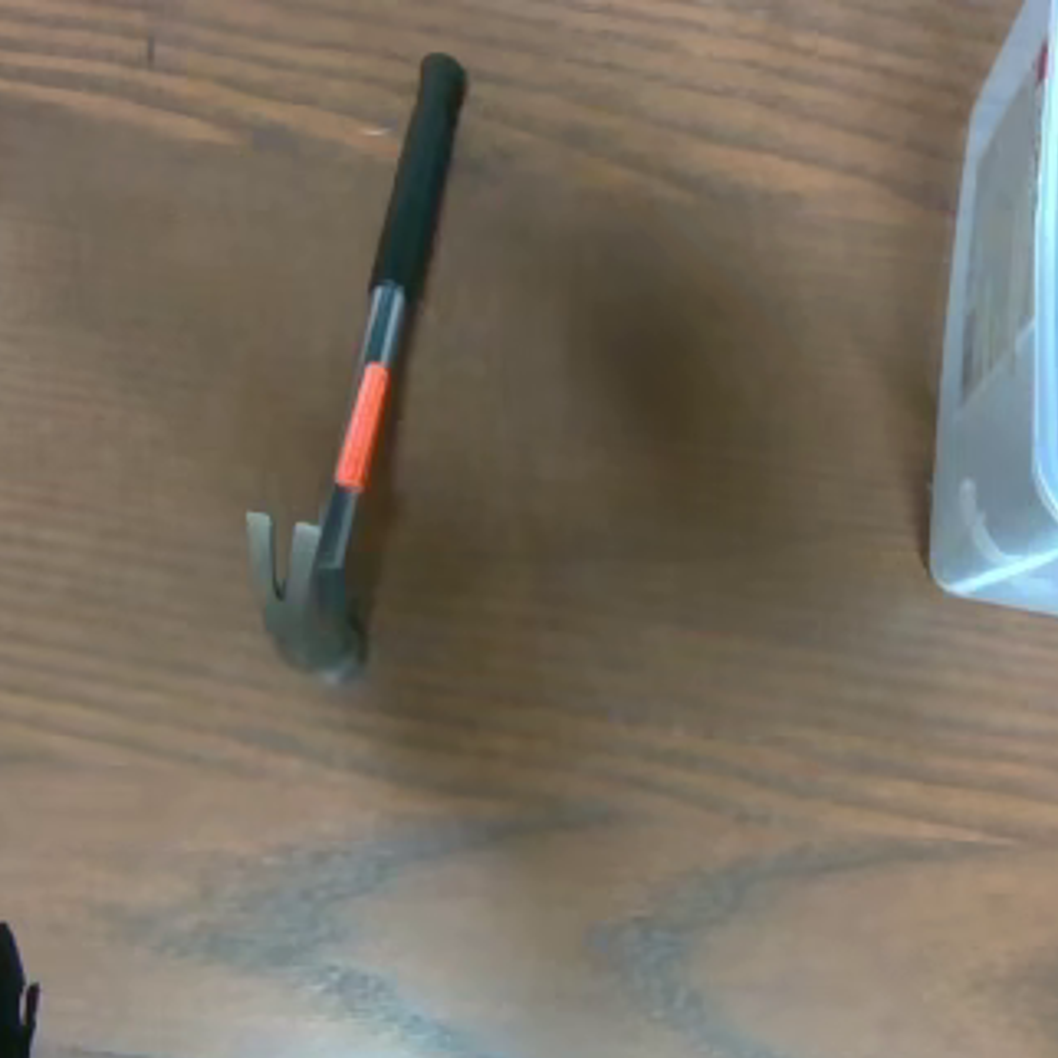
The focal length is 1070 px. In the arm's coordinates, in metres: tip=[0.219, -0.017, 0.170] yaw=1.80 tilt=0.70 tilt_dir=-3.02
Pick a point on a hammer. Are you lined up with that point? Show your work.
Hammer: pixel (313, 609)
Where the gripper would land, going straight down: (544, 895)
Gap right in the picture ≈ -0.059 m
Gap up in the picture ≈ 0.067 m
Picture right, in the arm's axes = (cos(yaw), sin(yaw)) = (cos(1.80), sin(1.80)) = (-0.227, 0.974)
Picture up, in the arm's axes = (-sin(yaw), cos(yaw)) = (-0.974, -0.227)
Move = gap right × picture right + gap up × picture up = -0.059 × (-0.227, 0.974) + 0.067 × (-0.974, -0.227) = (-0.052, -0.073) m
Goal = tip + move = (0.219, -0.017) + (-0.052, -0.073) = (0.167, -0.090) m
Distance to move = √((-0.052)² + (-0.073)²) = 0.090 m
Lined up (within 0.02 m)? 0.090 ≥ 0.02, so no
